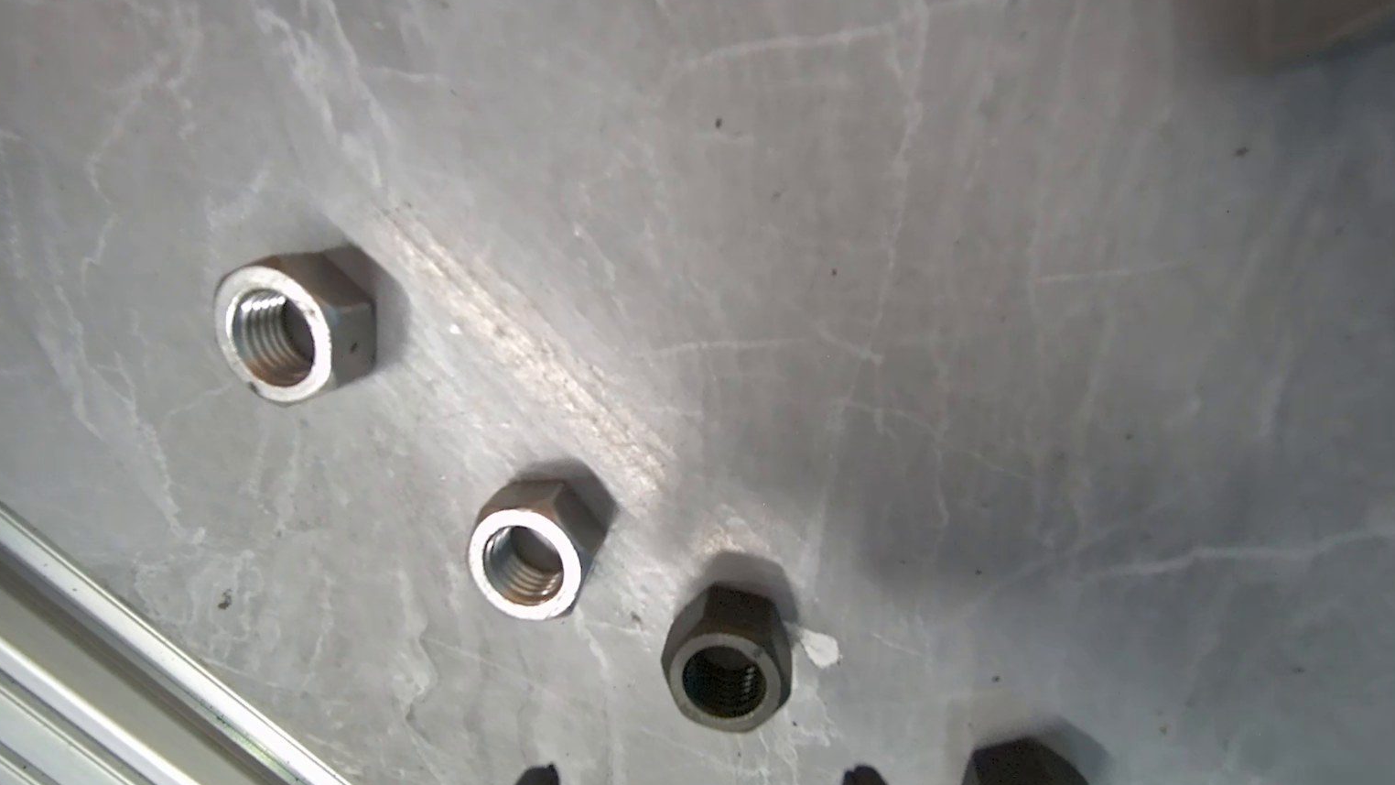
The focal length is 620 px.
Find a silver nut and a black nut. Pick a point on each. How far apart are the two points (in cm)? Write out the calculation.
Silver nut: at (538, 530), depth ~ 12.7 cm
Black nut: at (728, 649), depth ~ 12.6 cm
Offset in the image plane ~ 4.5 cm
Depth offset = 12.7 - 12.6 = 0.1 cm
Distance = sqrt(offset in the image plane**2 + depth offset**2) = sqrt(4.5**2 + 0.1**2) = 4.5 cm
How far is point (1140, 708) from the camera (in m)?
0.124
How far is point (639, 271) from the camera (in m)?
0.110
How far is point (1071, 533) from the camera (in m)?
0.114
